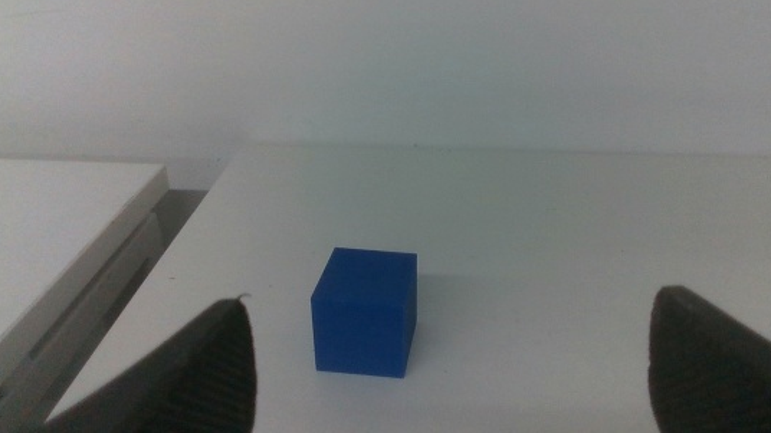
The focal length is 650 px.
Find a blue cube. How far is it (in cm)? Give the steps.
Pixel: (364, 311)
Endpoints: (358, 373), (368, 250)
Size in the image = √((368 − 358)² + (373 − 250)²) = 123 px
True size ≈ 6.9 cm
Depth = focal length × true size / size in the image = 650 × 6.9 / 123 = 36.5 cm
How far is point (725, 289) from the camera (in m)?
0.442
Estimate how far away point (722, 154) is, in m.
0.639
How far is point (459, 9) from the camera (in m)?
0.587
